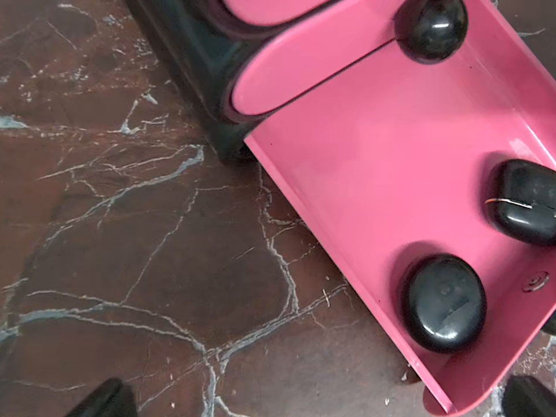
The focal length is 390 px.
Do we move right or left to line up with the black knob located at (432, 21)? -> right
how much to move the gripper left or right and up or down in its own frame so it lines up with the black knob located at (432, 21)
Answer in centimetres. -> 4.6 cm to the right, 6.8 cm up
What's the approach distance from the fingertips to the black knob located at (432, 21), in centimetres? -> approximately 10.4 cm
